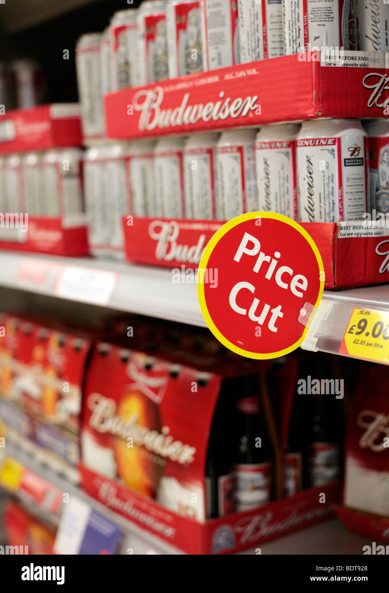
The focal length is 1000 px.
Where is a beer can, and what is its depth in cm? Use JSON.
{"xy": [118, 195], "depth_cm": 139.8}
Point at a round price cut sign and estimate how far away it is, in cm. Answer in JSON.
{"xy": [259, 284], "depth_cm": 99.2}
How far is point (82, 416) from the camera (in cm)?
145.4
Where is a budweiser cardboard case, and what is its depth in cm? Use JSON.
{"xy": [175, 457], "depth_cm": 124.6}
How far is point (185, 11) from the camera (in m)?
1.22
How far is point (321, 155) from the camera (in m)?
1.05
